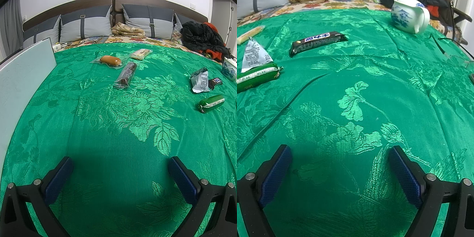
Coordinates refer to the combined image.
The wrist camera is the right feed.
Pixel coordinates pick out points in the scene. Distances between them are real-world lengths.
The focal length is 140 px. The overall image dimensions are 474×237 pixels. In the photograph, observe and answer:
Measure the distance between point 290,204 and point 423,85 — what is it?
0.666 feet

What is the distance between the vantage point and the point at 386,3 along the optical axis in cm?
77.9

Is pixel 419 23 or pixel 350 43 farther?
pixel 419 23

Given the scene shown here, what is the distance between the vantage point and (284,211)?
0.085 meters

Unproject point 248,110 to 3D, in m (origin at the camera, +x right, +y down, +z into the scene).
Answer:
(-0.123, -0.007, 0.131)

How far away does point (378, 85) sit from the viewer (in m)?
0.168

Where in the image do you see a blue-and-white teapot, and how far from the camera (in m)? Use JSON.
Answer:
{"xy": [409, 14], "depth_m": 0.249}

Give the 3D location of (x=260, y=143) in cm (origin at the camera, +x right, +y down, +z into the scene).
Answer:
(-9.0, 2.6, 11.3)

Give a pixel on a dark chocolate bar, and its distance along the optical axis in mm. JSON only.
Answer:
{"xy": [318, 42], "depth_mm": 205}

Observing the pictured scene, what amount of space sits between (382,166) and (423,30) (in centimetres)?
33.6

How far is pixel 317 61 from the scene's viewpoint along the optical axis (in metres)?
0.188

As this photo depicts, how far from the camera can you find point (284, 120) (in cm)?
13.0

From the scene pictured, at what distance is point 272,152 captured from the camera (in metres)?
0.111

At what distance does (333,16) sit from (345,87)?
306 millimetres

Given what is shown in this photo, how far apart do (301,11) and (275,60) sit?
0.702m

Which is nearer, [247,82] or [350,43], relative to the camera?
[247,82]

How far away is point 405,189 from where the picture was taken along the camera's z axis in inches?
3.22

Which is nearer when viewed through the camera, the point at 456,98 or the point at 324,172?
the point at 324,172

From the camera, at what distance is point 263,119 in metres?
0.128
